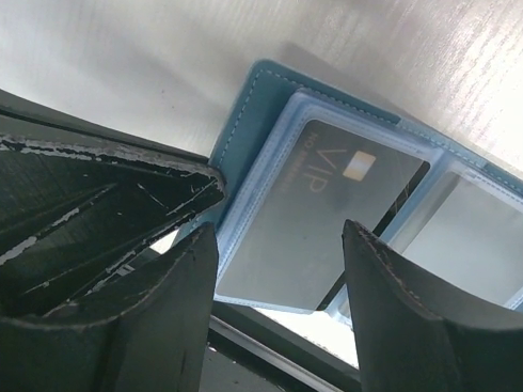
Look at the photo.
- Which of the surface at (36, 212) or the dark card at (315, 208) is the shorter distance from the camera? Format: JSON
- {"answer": "surface at (36, 212)"}
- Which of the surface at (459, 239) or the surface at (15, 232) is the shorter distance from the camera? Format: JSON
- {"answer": "surface at (15, 232)"}
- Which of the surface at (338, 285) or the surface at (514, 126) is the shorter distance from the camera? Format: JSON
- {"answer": "surface at (514, 126)"}
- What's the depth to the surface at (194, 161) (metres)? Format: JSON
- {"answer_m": 0.141}
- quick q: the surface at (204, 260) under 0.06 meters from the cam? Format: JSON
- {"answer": false}
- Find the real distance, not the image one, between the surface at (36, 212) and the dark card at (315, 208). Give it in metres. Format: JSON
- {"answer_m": 0.089}
